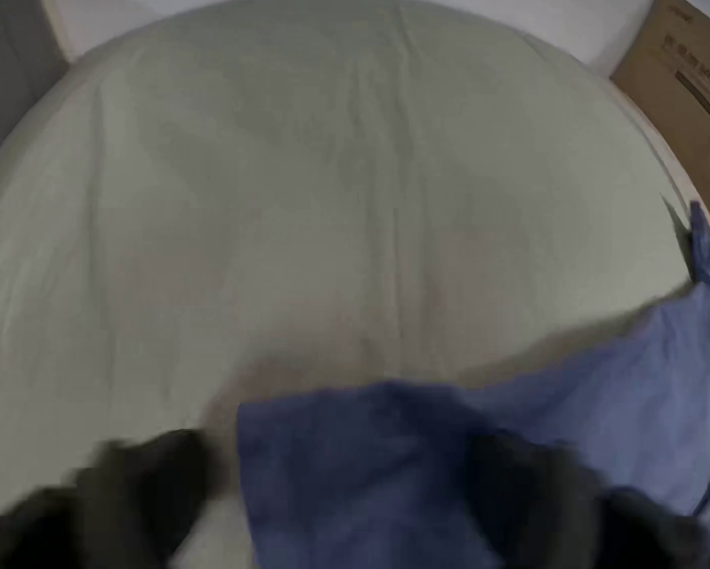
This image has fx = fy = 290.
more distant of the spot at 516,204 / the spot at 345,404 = spot at 516,204
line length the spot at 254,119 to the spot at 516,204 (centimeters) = 16
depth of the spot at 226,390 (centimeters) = 9
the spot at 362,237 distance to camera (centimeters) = 12
